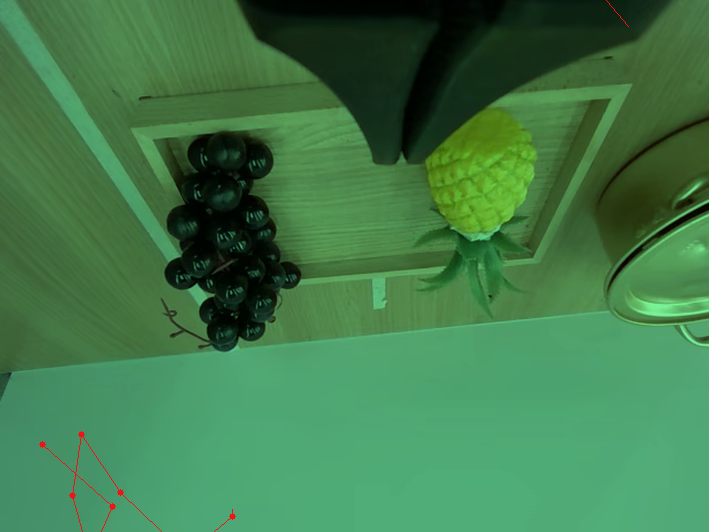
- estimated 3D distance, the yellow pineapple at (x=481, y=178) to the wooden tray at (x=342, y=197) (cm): 10.7
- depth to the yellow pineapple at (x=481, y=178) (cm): 21.5
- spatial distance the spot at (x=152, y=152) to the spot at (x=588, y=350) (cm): 45.5
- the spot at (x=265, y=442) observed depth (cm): 42.1
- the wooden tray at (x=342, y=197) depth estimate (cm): 29.5
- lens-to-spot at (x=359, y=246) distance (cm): 33.9
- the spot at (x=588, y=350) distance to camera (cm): 45.9
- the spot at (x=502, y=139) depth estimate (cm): 21.4
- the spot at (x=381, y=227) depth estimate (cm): 32.4
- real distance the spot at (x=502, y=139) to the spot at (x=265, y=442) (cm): 35.4
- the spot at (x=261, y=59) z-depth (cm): 22.1
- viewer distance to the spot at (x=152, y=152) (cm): 23.2
